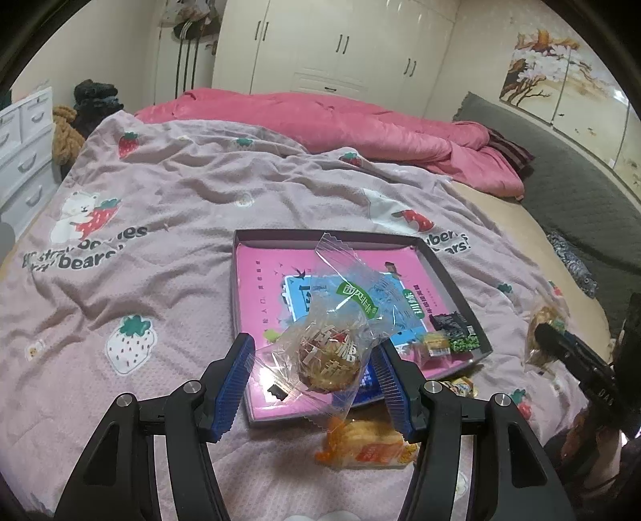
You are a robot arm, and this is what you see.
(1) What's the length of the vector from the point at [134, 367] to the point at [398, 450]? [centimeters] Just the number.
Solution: 25
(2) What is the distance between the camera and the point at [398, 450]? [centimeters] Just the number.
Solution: 16
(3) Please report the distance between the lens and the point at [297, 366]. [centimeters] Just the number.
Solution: 10
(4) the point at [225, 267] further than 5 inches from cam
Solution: Yes.
